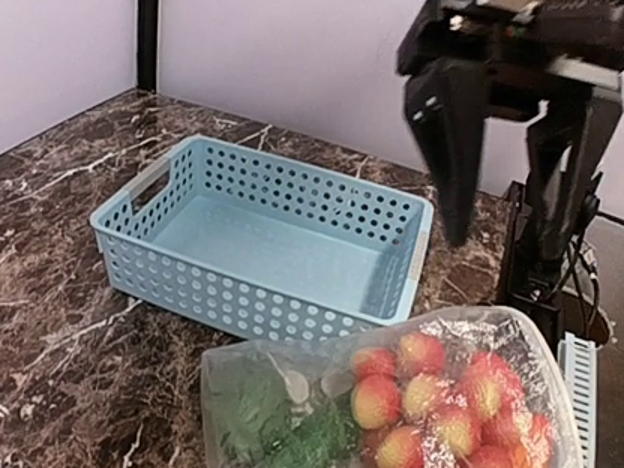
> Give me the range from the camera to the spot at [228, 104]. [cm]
approximately 95.5 centimetres
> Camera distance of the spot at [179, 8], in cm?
approximately 89.5 centimetres
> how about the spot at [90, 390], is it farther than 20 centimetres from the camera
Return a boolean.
true
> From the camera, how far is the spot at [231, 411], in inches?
approximately 12.8 inches
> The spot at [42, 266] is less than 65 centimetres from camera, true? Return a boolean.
true
